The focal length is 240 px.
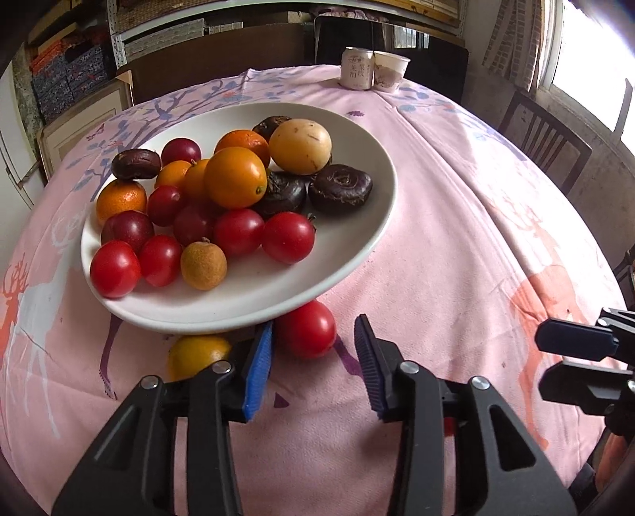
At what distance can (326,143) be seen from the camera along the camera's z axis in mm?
151

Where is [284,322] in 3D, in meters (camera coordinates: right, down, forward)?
(-0.014, 0.029, 0.115)

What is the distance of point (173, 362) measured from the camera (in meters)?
0.091

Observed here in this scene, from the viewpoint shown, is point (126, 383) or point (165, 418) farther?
point (126, 383)

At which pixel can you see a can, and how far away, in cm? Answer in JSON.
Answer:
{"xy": [355, 67], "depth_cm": 35.4}

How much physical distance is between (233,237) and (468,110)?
1.737 meters

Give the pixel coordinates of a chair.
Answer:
[544, 139]

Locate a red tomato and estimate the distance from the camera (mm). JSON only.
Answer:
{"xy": [307, 329], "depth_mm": 110}

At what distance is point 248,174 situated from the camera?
0.123m

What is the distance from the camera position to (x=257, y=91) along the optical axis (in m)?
0.367

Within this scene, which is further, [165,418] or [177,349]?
[177,349]

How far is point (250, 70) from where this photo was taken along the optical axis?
1.539ft

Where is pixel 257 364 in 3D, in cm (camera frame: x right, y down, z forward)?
(-2.1, 3.8, 8.3)

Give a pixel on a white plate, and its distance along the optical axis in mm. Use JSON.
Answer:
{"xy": [357, 254], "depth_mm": 119}

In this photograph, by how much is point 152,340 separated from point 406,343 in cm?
15.4

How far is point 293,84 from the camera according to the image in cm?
39.3

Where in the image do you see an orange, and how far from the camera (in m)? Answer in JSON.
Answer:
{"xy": [197, 355], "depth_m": 0.090}

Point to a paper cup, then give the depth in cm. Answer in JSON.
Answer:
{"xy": [391, 71], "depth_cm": 35.4}

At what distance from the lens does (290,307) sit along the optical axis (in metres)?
0.103

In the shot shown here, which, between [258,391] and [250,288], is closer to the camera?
[258,391]

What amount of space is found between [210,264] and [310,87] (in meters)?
0.426

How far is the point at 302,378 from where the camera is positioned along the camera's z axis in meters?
0.117

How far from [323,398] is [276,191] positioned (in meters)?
0.123
